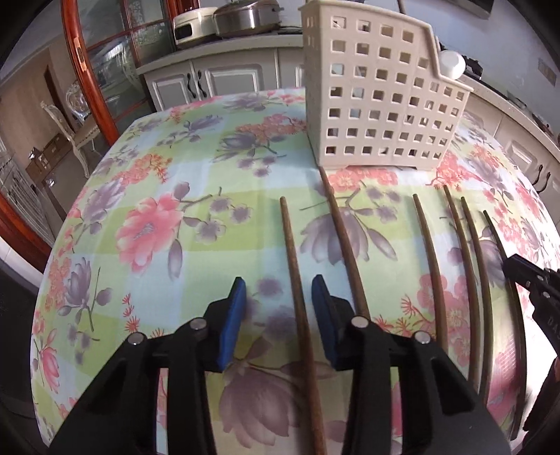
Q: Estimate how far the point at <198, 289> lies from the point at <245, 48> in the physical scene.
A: 29.1 inches
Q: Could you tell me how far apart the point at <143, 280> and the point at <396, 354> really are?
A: 6.6 inches
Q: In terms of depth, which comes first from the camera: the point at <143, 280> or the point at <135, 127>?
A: The point at <143, 280>
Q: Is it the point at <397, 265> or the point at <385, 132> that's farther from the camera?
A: The point at <385, 132>
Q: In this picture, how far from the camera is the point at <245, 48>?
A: 20.1 inches
